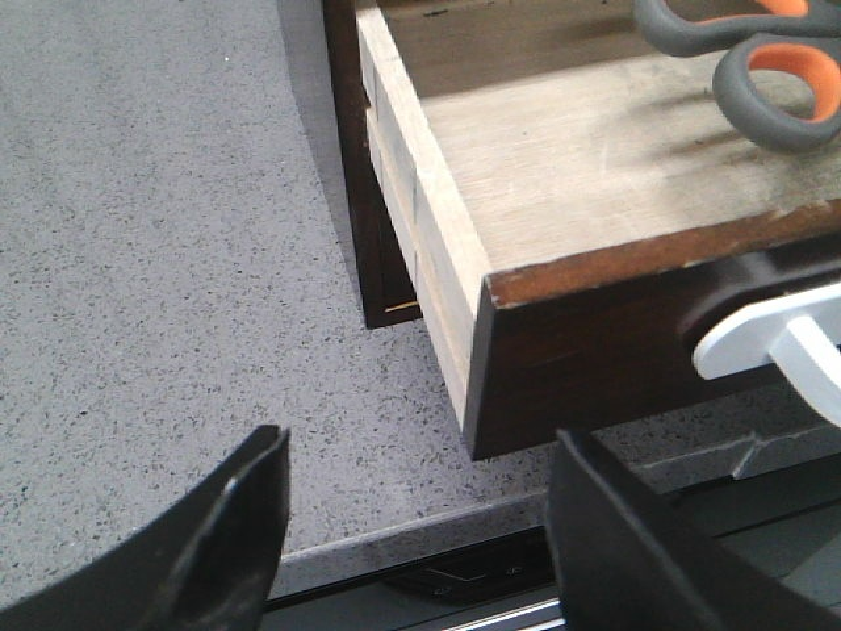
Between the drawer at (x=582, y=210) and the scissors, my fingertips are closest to the drawer.
